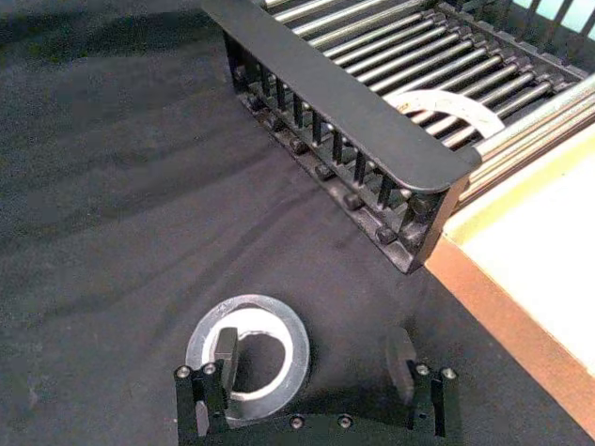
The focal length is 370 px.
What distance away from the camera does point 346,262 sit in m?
0.227

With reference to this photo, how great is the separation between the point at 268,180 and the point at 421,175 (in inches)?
5.51

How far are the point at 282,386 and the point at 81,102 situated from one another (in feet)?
1.039

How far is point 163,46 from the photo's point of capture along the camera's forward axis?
0.386 m

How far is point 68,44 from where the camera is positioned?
0.400 meters

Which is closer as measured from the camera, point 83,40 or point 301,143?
point 301,143

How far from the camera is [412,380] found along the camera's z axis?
0.499 feet

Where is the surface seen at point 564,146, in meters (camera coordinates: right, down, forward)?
(0.158, -0.045, 0.217)

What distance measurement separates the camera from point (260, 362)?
196 mm

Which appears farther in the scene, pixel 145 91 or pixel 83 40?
pixel 83 40

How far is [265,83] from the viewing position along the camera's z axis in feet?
0.929

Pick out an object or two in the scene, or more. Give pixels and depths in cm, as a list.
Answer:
- silver tape (248, 352): 19.9 cm
- brown box (524, 233): 23.0 cm

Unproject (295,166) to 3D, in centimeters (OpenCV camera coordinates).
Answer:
(-0.1, -4.2, 27.6)

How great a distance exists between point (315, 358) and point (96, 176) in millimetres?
214

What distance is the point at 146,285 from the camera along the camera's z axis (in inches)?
8.91

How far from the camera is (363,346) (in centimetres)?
19.7

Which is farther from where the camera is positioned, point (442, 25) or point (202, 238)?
point (442, 25)

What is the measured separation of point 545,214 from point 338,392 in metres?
0.175
